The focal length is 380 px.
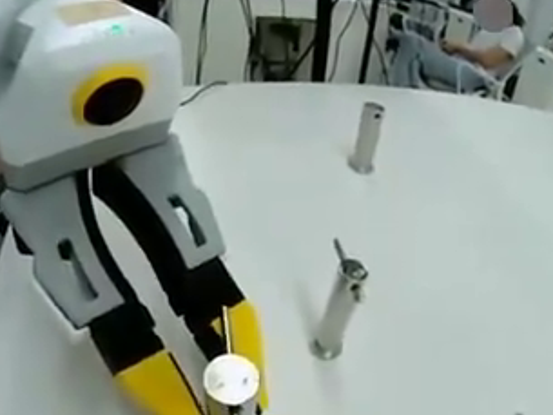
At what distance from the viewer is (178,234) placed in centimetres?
15.4

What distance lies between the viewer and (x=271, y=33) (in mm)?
2161

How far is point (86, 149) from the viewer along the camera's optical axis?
127 mm

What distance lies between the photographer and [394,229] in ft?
0.962

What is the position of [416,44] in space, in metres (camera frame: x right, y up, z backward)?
(0.774, 0.890, -1.855)

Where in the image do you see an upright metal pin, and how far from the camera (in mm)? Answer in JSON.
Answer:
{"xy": [231, 397], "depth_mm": 110}

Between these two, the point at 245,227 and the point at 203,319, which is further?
the point at 245,227

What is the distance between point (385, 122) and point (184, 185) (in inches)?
14.27

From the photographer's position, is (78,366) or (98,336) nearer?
(98,336)

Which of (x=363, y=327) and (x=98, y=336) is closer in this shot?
(x=98, y=336)

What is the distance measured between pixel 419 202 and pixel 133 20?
0.941 feet

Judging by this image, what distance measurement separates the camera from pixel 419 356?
202 mm

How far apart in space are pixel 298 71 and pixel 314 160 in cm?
207.8

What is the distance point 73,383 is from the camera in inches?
6.37

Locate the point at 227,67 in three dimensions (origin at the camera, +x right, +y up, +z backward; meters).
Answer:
(-0.234, 0.732, -1.899)

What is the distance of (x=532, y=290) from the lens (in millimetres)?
255

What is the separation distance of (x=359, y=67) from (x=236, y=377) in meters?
2.070

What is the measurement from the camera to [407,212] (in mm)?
313
